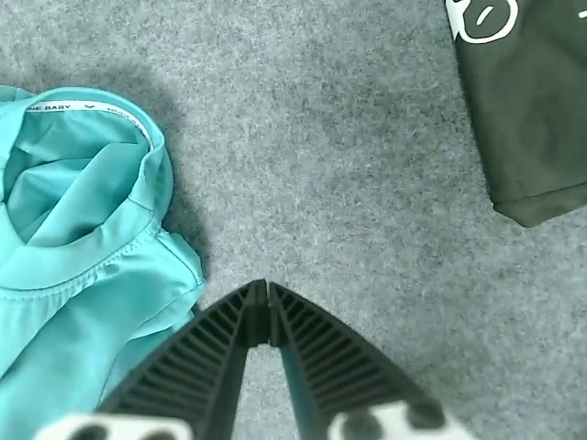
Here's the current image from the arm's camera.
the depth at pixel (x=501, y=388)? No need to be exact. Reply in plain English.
From where the picture was taken, pixel (x=501, y=388) is about 25 cm away.

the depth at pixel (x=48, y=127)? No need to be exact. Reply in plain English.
From where the picture was taken, pixel (x=48, y=127) is about 23 cm away.

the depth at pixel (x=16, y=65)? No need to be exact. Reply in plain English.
From where the picture was taken, pixel (x=16, y=65) is about 26 cm away.

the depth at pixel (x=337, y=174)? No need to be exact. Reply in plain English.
From where the picture was taken, pixel (x=337, y=174) is about 25 cm away.

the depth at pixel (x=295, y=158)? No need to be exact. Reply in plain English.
From where the picture was taken, pixel (x=295, y=158) is about 25 cm away.

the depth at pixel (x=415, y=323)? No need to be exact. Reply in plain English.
From where the picture was taken, pixel (x=415, y=323) is about 26 cm away.

